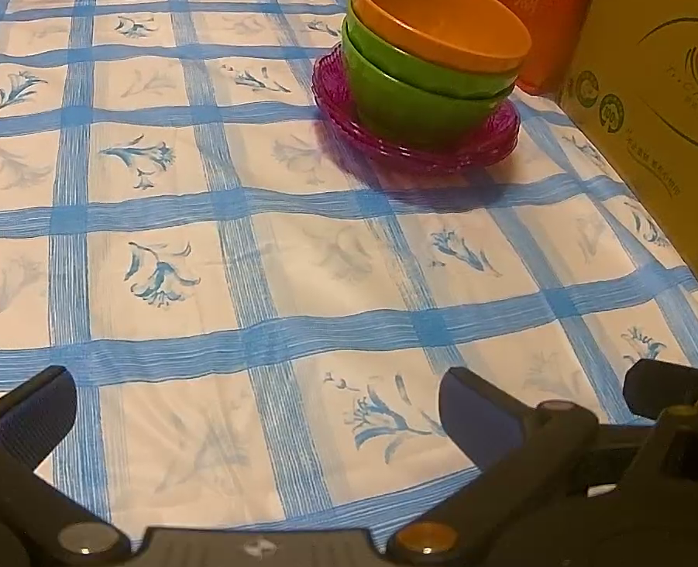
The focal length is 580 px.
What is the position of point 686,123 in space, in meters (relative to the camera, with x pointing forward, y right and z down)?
(0.450, 0.315, -0.135)

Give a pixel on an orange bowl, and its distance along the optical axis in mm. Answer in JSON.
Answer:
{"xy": [441, 17], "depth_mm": 467}

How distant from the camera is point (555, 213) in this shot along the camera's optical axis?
0.48 meters

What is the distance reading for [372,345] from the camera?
344mm

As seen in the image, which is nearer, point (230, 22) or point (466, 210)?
point (466, 210)

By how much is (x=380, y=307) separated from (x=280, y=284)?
0.212ft

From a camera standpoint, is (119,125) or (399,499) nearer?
(399,499)

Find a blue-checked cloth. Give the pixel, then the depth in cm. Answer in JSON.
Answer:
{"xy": [119, 207], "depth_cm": 37.2}

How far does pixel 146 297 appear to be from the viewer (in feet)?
1.09

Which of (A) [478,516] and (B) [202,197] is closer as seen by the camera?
(A) [478,516]

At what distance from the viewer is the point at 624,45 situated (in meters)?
0.51

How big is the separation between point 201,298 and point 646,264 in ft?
1.18

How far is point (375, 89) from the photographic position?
409 mm

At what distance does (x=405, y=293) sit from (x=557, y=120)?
1.123 ft

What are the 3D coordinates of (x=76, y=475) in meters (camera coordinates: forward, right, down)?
(0.252, -0.131, 0.098)

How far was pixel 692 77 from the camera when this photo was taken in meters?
0.43

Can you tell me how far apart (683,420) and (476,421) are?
0.156ft

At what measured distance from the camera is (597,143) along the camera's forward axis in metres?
0.58

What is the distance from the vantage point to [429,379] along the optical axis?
0.34 m
